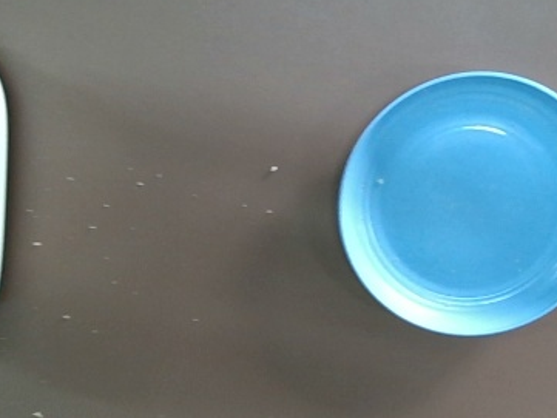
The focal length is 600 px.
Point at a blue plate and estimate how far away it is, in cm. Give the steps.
Location: (475, 202)
Edge pixels: (475, 73), (475, 333)
Size in the image = 333 - 73 = 260 px
Actual size ≈ 19.5 cm
Depth = focal length * actual size / size in the image = 600 * 19.5 / 260 = 45.0 cm
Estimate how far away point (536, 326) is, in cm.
48.9
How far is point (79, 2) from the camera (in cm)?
41.5
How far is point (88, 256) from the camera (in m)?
0.471
